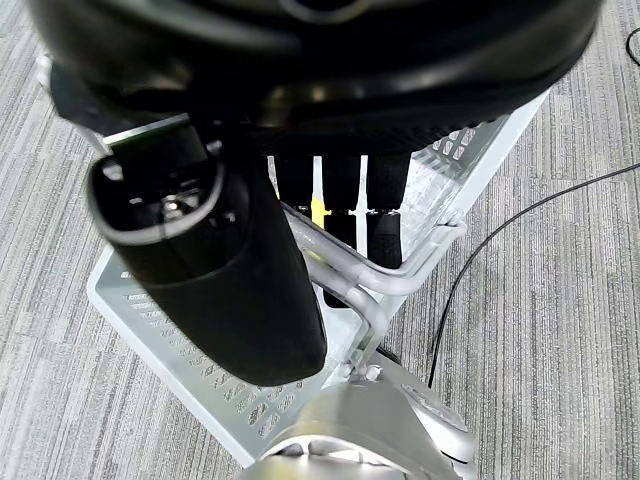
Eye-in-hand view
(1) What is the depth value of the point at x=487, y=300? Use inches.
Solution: Approximately 22.0 in.
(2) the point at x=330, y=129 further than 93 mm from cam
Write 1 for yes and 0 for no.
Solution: 0
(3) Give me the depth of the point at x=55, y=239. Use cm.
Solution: About 80.8 cm from the camera.
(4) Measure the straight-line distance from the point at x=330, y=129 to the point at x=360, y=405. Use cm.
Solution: Roughly 14.1 cm.
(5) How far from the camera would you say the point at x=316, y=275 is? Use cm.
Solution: Roughly 11.5 cm.
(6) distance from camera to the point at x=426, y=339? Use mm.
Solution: Close to 562 mm.
